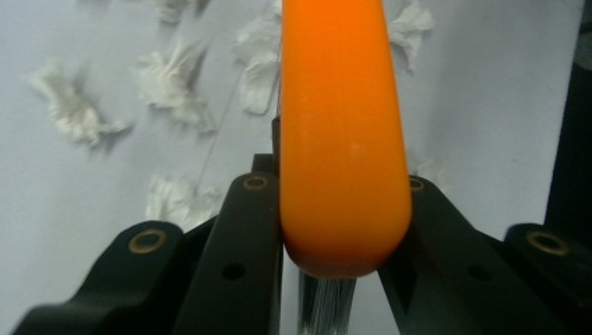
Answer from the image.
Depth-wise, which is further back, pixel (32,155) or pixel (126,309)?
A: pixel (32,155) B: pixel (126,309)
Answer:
A
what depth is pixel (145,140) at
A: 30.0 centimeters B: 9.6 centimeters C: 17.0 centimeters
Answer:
C
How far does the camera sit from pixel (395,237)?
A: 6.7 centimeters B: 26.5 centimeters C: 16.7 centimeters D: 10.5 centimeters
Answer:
A
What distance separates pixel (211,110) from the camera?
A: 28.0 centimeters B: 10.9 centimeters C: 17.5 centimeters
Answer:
C
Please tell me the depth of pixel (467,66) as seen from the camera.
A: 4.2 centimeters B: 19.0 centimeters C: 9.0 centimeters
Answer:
B
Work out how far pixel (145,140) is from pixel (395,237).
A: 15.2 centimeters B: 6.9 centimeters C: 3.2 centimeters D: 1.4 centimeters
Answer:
A
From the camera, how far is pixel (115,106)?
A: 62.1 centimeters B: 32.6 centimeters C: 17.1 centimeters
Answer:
C
